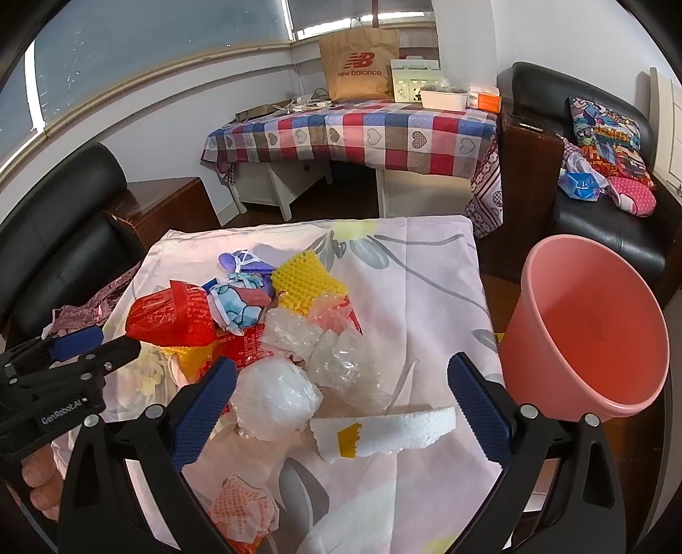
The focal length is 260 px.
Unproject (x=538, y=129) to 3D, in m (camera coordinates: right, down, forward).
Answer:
(0.540, -0.415, 0.474)

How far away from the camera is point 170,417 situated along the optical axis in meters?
0.061

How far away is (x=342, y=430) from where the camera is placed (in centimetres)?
15.9

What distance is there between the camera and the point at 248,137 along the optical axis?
99.9 centimetres

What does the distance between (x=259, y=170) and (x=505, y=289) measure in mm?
1201

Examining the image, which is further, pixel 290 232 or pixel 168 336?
pixel 290 232

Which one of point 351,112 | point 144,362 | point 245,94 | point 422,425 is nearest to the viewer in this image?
point 422,425

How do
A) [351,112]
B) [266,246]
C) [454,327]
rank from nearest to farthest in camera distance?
[454,327] < [266,246] < [351,112]

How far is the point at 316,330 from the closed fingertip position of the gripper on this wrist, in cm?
5.2

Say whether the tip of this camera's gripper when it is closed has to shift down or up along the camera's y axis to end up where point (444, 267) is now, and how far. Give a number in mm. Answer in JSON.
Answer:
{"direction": "up", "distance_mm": 51}

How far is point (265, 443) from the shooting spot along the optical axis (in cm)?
17.5

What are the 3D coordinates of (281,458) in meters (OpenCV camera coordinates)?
(-0.047, 0.137, 0.165)

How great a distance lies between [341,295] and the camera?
0.226 metres

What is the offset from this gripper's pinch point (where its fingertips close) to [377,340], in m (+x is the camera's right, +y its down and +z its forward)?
(0.031, 0.016, 0.098)

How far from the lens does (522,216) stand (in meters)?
0.642

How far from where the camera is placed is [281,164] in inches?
45.22

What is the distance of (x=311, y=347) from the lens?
172mm

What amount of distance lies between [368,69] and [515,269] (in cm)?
103.7

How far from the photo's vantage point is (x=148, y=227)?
0.400 meters

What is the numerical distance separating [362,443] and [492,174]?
0.744 meters

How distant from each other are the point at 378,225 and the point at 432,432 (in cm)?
24.1

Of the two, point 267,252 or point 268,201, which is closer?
point 267,252

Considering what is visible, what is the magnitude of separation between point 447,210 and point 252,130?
877 mm

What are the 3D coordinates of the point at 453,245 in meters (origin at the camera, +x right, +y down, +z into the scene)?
(0.129, -0.042, 0.282)

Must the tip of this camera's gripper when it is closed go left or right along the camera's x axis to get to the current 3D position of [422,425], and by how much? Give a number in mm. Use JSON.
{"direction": "right", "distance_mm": 51}

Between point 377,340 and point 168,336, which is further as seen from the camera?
point 377,340

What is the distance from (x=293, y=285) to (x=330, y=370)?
10.7cm
